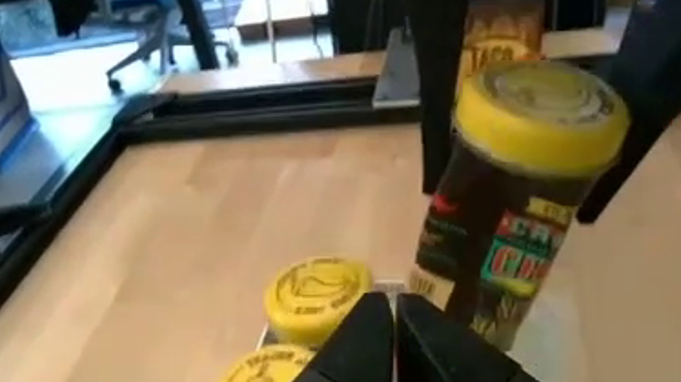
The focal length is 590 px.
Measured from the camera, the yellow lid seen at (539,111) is 164 mm away.
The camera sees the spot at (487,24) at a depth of 473 mm.
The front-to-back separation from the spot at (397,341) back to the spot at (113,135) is 547 mm.
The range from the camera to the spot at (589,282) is 377 mm.
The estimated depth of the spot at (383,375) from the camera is 71 mm.
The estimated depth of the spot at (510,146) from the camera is 164 mm.
